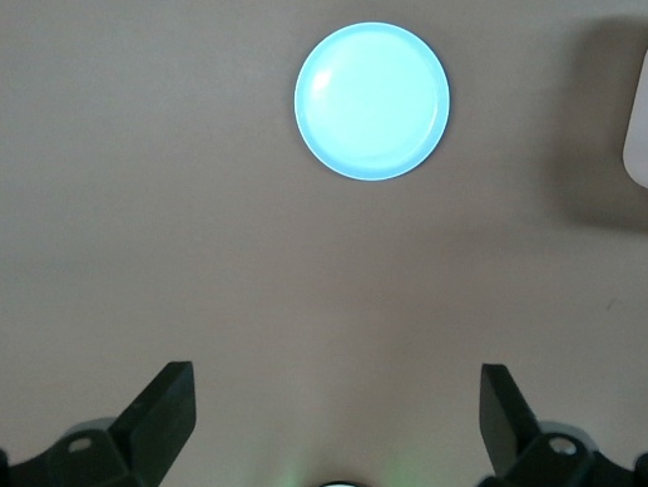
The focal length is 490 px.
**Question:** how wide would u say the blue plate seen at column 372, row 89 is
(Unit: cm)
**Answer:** 18.5 centimeters.

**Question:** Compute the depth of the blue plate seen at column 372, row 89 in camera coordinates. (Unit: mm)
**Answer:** 587 millimeters.

